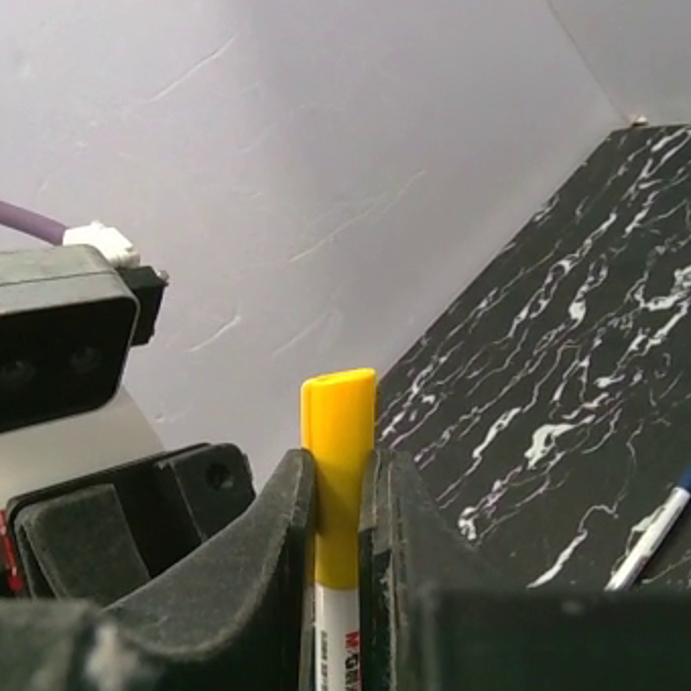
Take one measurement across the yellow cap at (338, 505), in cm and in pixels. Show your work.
True size ≈ 4.0 cm
Edge pixels: (338, 372), (338, 588)
Apparent size = 588 − 372 = 216 px
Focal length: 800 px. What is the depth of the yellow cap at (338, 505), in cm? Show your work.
Depth = focal length × true size ÷ apparent size = 800 × 4.0 ÷ 216 = 14.8 cm
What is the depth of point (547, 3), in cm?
81.2
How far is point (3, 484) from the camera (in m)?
0.198
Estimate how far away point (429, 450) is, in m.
0.660
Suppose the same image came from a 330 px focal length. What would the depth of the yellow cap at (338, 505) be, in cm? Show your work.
Depth = focal length × true size ÷ apparent size = 330 × 4.0 ÷ 216 = 6.1 cm
